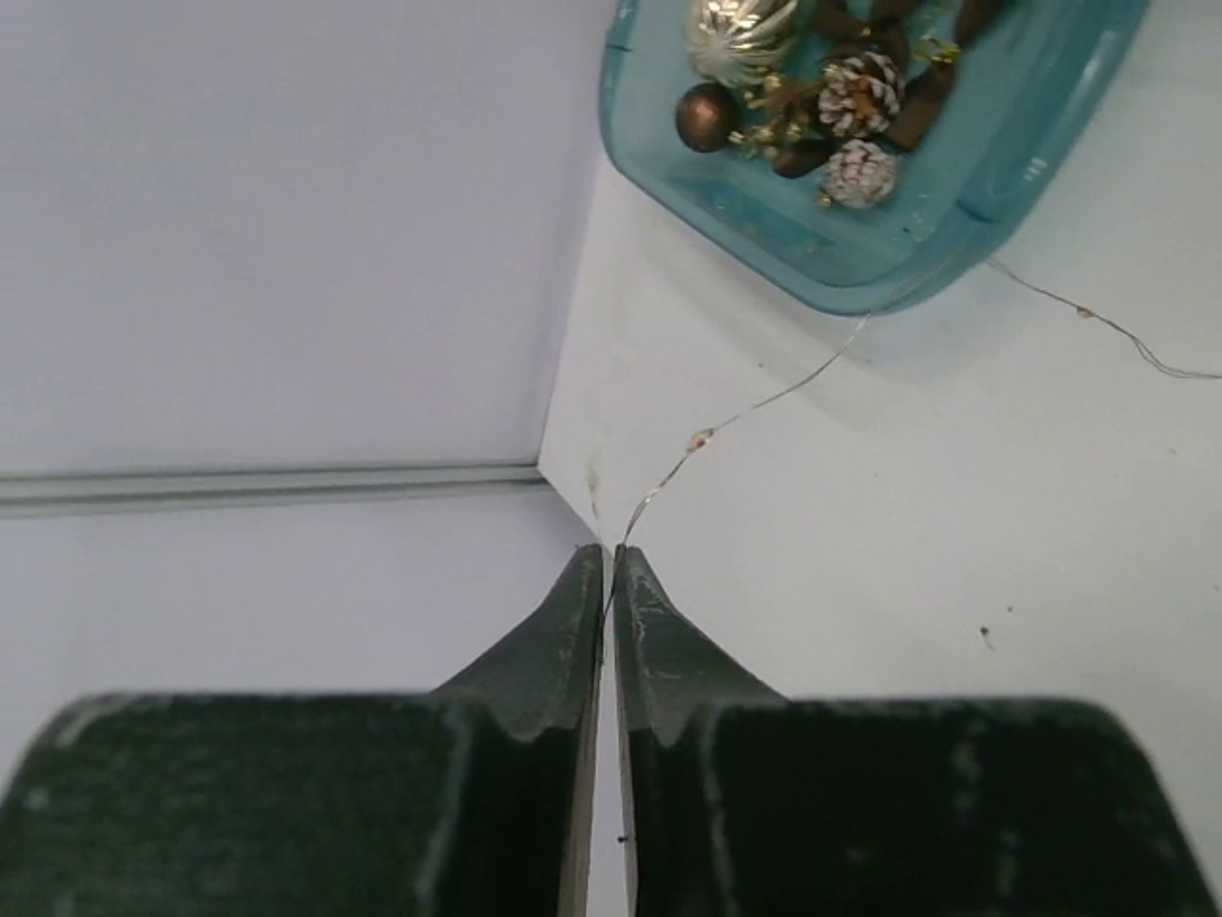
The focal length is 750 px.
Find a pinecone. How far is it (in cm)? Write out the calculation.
Pixel: (863, 94)
Endpoints: (861, 52), (861, 136)
Apparent size = 136 − 52 = 84 px
Actual size ≈ 4.7 cm
Depth = focal length × actual size ÷ apparent size = 750 × 4.7 ÷ 84 = 42.0 cm
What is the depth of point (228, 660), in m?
0.561
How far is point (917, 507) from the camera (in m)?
0.438
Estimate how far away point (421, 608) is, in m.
0.664
